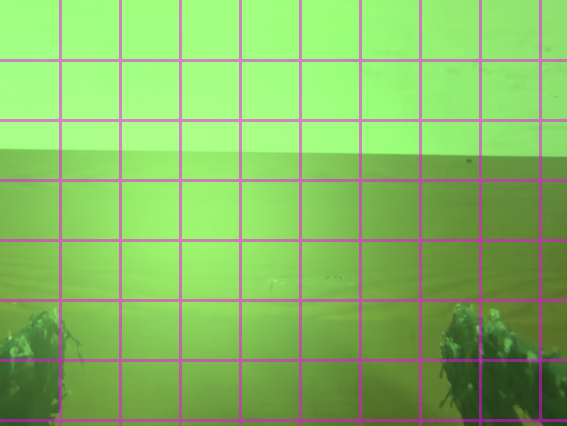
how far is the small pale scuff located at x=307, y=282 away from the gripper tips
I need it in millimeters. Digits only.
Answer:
275
